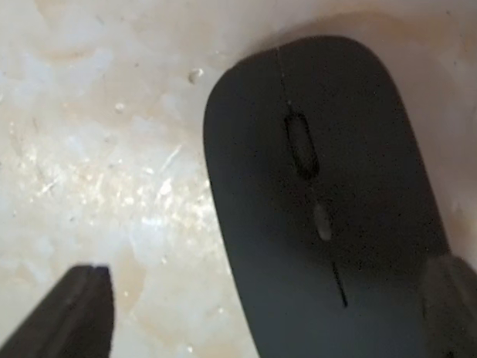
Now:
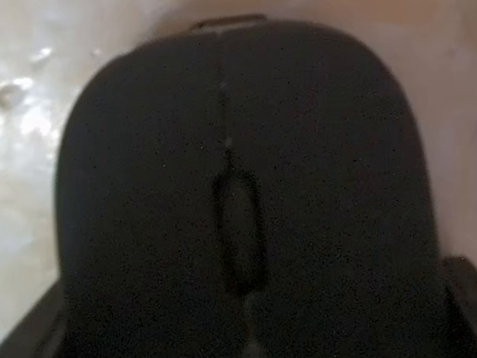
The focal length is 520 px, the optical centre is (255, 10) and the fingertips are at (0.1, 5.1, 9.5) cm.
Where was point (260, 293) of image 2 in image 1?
[316, 178]
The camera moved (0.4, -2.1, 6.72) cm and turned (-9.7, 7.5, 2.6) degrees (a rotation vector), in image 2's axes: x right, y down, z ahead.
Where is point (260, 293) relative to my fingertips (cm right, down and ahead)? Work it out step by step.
In image 1: (316, 178)
Lens distortion: small
With the camera's turn undone = (316, 178) rotated by (9.7, -7.5, -2.6) degrees = (252, 83)
Parallax in y = 83 - 293 = -210 px
Pixels from centre = 83 - 10 = 73 px
Depth = (focal length · move down - pixels from centre · move ahead) / parallax = (520 · (-2.1) - 73 · 6.72) / (-210) = (-1092 - 490.56) / (-210) = -1582.56 / (-210) = 7.5 cm
Right of the camera ≈ 0.1 cm
Down from the camera ≈ 3.8 cm
Offset = (right, down, depth) - fingertips = (0.1, 3.8, 7.5) - (0.1, 5.1, 9.5) = (0.0, -1.3, -2.0) cm
Would closing now pinch that exact spot? no
